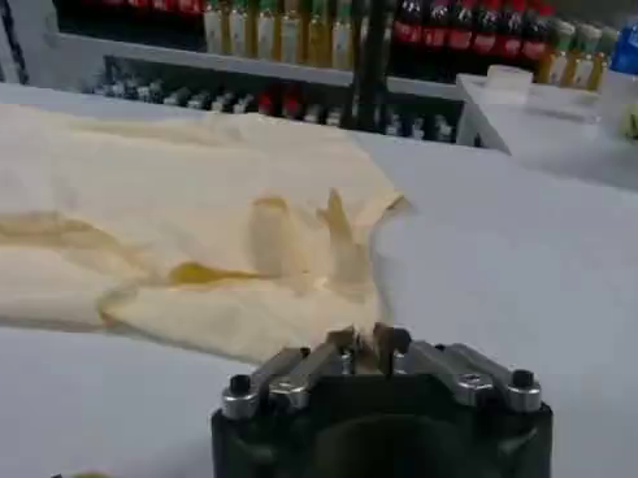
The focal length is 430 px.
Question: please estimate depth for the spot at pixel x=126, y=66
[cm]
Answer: About 155.9cm

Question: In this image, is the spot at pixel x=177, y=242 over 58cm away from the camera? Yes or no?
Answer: No

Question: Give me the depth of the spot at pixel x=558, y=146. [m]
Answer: About 0.610m

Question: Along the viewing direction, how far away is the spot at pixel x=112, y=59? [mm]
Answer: About 1589mm

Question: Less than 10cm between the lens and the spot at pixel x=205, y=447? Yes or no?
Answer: No

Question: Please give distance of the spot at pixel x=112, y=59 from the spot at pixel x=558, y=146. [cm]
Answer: About 153.9cm

